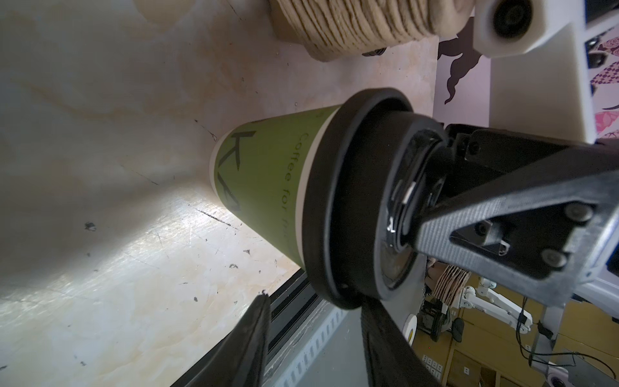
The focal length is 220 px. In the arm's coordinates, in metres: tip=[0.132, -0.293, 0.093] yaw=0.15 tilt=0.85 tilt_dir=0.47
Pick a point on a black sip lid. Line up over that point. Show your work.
Black sip lid: at (348, 201)
Going straight down, the gripper lands at: (215, 239)
Error right in the picture ≈ 0.000 m
Error up in the picture ≈ 0.049 m
Picture right, in the arm's axes = (cos(yaw), sin(yaw)) = (cos(0.15), sin(0.15)) = (0.989, 0.149)
Picture up, in the arm's axes = (-sin(yaw), cos(yaw)) = (-0.149, 0.989)
Move = error right · picture right + error up · picture up = 0.000 · (0.989, 0.149) + 0.049 · (-0.149, 0.989) = (-0.007, 0.048) m
Goal = tip + move = (0.132, -0.293) + (-0.007, 0.048) = (0.125, -0.245) m
Distance to move = √((-0.007)² + 0.048²) = 0.049 m
Lined up already (within 0.02 m)? 0.049 ≥ 0.02, so no
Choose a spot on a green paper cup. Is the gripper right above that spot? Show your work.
Green paper cup: at (268, 181)
Going straight down, the gripper lands at: (215, 239)
Error right in the picture ≈ -0.005 m, after correcting for the viewing angle (in raw pixels, the point is right of the landing spot)
Error up in the picture ≈ 0.051 m
Picture right, in the arm's axes = (cos(yaw), sin(yaw)) = (cos(0.15), sin(0.15)) = (0.989, 0.149)
Picture up, in the arm's axes = (-sin(yaw), cos(yaw)) = (-0.149, 0.989)
Move = error right · picture right + error up · picture up = -0.005 · (0.989, 0.149) + 0.051 · (-0.149, 0.989) = (-0.013, 0.050) m
Goal = tip + move = (0.132, -0.293) + (-0.013, 0.050) = (0.119, -0.243) m
Distance to move = √((-0.013)² + 0.050²) = 0.052 m
Lined up (within 0.02 m)? 0.052 ≥ 0.02, so no
